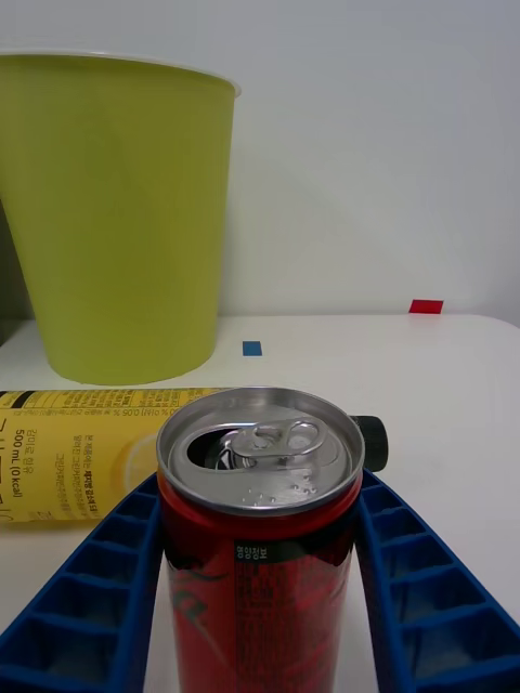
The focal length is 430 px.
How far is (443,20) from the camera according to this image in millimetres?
422

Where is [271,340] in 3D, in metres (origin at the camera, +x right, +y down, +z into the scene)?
(0.014, -0.007, 0.455)

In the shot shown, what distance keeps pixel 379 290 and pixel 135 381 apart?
332mm

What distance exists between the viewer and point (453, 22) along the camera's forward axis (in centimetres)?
42.4

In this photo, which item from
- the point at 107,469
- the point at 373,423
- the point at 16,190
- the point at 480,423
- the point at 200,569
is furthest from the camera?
the point at 480,423

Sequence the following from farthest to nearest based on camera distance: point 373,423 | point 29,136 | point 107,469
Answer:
point 29,136
point 373,423
point 107,469

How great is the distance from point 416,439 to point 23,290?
438mm

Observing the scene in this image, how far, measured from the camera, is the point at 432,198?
498mm

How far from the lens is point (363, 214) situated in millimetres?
497

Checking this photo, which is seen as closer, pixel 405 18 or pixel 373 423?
pixel 373 423

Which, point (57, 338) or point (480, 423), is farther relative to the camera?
point (57, 338)

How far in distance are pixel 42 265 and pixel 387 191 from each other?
0.375 meters

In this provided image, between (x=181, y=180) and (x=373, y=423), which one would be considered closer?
(x=373, y=423)

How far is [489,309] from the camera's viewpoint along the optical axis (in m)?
0.567

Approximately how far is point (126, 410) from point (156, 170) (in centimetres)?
17.4

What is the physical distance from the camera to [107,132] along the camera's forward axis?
265mm

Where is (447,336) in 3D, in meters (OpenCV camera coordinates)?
(0.215, -0.013, 0.480)

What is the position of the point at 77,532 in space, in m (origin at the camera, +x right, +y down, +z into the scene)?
(-0.090, 0.092, 0.210)

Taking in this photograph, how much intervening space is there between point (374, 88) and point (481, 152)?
0.148 metres

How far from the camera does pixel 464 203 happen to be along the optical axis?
1.653ft

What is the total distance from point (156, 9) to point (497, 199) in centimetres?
42.3

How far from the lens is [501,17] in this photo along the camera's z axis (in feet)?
1.402

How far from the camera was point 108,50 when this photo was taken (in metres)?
0.404
